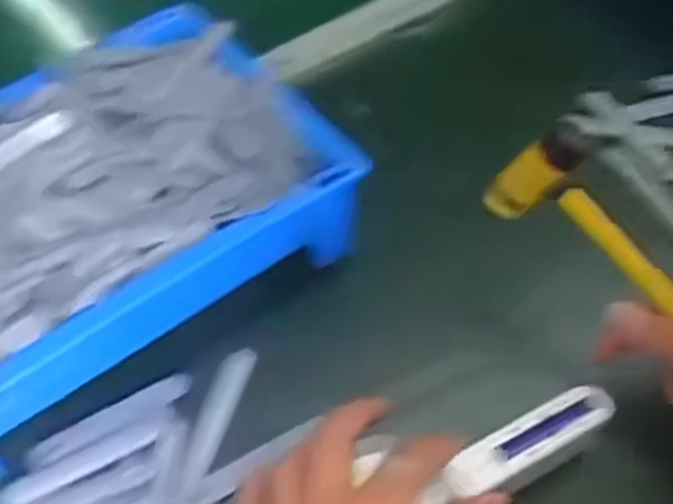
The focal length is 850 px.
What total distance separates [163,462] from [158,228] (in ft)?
0.438

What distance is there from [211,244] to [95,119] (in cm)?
12.3

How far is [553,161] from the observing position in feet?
1.479

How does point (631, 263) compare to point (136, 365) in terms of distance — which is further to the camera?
point (136, 365)

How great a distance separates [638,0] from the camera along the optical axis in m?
0.718

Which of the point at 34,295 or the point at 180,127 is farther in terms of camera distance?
the point at 180,127

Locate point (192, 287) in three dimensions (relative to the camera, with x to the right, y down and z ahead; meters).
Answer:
(-0.084, 0.020, 0.493)

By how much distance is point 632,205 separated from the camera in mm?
596

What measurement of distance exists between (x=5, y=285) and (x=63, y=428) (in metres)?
0.096

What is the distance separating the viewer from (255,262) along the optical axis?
0.519m

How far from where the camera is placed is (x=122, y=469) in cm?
48.0

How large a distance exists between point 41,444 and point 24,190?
0.150 meters

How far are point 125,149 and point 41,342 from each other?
135 mm

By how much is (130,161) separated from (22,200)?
68 millimetres

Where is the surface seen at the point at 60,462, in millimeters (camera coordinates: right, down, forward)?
(-159, 121, 484)

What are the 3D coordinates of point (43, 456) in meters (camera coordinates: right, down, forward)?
(-0.170, 0.119, 0.486)

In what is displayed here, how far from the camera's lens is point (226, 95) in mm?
539

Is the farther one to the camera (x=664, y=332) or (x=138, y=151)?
(x=138, y=151)

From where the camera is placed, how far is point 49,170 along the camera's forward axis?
507 mm

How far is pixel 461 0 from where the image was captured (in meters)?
0.746

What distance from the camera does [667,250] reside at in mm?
573
